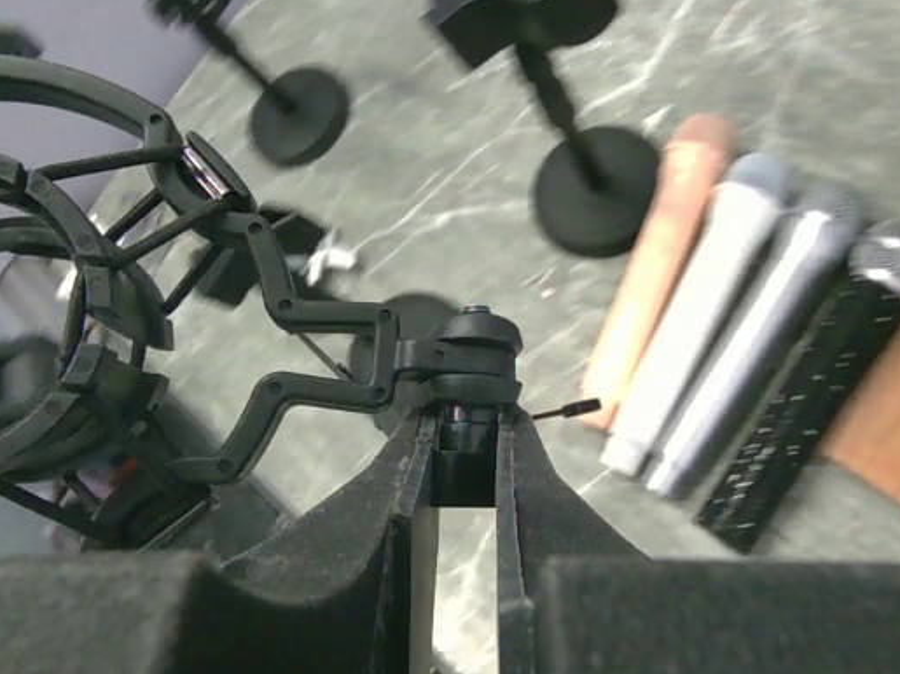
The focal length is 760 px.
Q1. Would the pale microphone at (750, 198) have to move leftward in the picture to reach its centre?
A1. yes

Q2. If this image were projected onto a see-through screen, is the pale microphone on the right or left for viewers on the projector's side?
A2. right

